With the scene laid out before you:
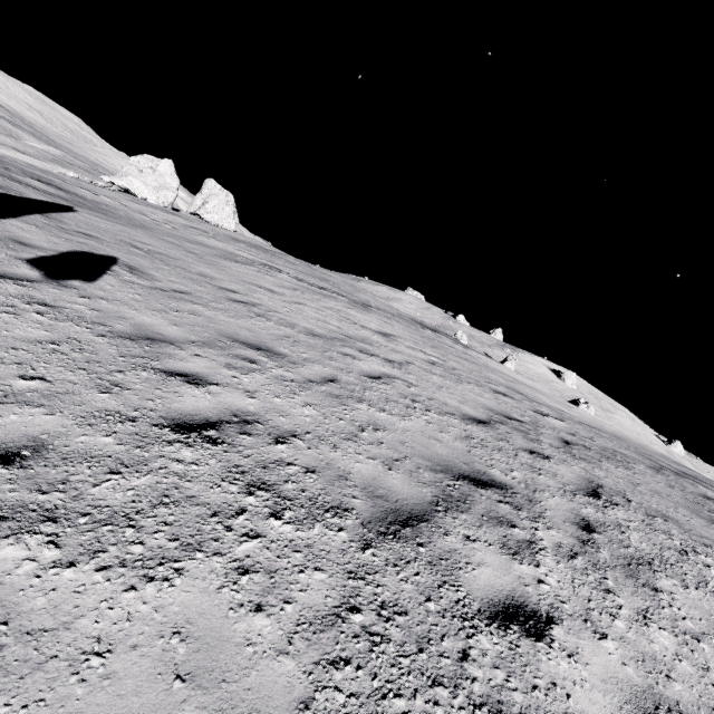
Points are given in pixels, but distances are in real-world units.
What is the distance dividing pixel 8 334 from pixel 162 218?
722 inches

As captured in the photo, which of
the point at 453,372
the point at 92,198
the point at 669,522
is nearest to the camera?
the point at 669,522

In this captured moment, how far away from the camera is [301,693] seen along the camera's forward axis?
1.84 metres

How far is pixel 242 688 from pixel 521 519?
11.3 feet

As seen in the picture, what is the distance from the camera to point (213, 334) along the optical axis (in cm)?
609

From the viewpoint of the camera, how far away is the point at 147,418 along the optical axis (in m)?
3.39

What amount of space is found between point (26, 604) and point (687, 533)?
779 cm

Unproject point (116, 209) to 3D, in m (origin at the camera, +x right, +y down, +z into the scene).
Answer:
(-10.70, -6.58, 15.89)

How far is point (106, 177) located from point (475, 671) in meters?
52.1

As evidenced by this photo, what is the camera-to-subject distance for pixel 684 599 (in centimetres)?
382

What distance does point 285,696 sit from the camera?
180 cm

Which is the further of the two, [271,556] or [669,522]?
[669,522]

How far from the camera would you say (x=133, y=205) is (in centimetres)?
1900

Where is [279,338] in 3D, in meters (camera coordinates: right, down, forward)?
(-1.58, -0.38, 7.28)

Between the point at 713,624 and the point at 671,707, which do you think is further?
the point at 713,624

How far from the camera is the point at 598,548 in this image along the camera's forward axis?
415cm

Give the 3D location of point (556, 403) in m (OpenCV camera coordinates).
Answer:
(8.26, 1.92, 14.81)

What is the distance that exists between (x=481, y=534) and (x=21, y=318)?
225 inches

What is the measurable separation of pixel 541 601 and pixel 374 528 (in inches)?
60.8

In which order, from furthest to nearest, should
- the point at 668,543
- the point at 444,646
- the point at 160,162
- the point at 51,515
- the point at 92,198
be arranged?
1. the point at 160,162
2. the point at 92,198
3. the point at 668,543
4. the point at 444,646
5. the point at 51,515

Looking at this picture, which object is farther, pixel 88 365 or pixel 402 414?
pixel 402 414

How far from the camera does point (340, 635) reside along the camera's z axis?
7.17 ft

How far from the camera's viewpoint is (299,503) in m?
3.11
